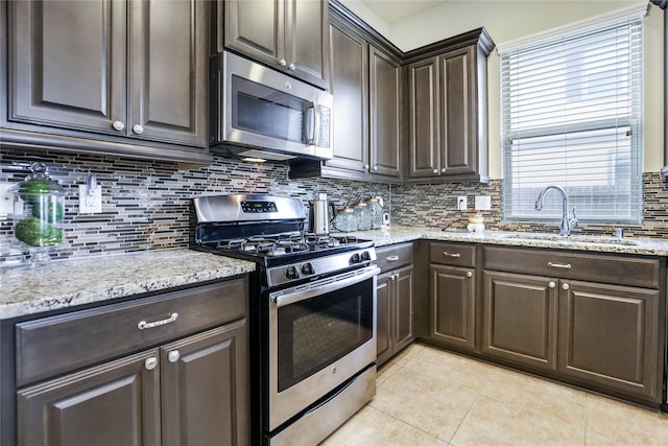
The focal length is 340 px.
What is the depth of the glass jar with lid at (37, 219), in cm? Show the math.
Opposite edges: (36, 162), (41, 263)
True span ≈ 37.9 cm
Span in the image = √((41 − 36)² + (263 − 162)²) = 101 px
Distance from the camera = focal length × true span ÷ span in the image = 340 × 37.9 ÷ 101 = 127.6 cm
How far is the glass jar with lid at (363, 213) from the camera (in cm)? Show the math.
Opposite edges: (361, 200), (365, 230)
True span ≈ 26.3 cm
Span in the image = √((365 − 361)² + (230 − 200)²) = 30 px
Distance from the camera = focal length × true span ÷ span in the image = 340 × 26.3 ÷ 30 = 298.1 cm
